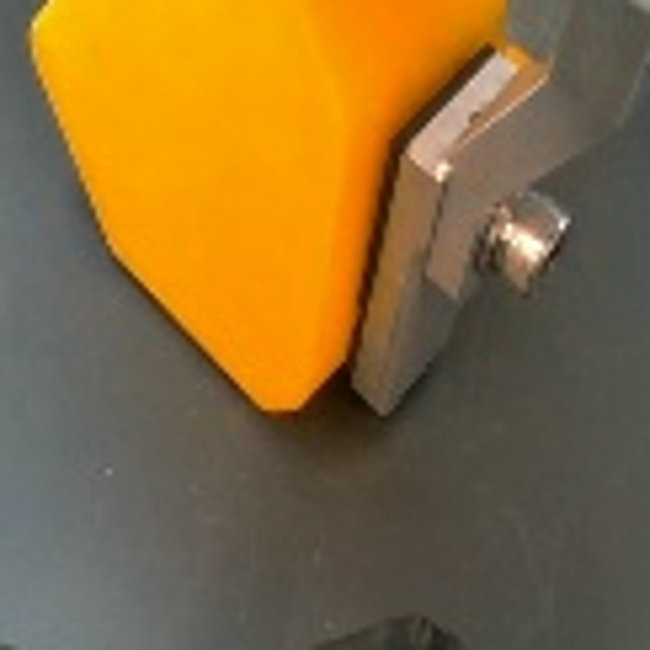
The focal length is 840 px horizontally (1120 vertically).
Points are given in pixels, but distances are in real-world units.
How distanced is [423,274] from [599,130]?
0.026m

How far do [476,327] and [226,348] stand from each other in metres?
0.045

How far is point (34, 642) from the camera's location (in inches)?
4.41

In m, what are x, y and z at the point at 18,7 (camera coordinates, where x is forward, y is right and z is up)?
(0.187, -0.071, 0.056)

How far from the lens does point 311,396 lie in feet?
0.458

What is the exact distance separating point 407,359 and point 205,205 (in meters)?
0.036

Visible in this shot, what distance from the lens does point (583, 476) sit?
0.452ft

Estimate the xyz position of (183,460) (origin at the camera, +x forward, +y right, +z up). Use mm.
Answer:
(130, -22, -16)

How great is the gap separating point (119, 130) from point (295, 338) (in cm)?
3.9

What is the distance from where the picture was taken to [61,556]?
0.119m

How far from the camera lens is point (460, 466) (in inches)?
5.36

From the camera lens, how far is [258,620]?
118 millimetres

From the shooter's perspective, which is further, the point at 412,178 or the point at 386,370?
the point at 386,370

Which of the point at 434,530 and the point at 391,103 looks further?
the point at 434,530

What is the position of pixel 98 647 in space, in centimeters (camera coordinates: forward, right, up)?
(11.3, -3.2, -3.4)

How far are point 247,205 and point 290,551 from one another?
0.039 metres

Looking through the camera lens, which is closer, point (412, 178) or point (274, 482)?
point (412, 178)

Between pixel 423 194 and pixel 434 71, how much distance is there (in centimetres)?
1.4

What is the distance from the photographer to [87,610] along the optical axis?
116 mm

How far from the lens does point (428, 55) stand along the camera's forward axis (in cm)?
11.3

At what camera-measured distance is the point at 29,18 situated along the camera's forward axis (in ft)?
0.610
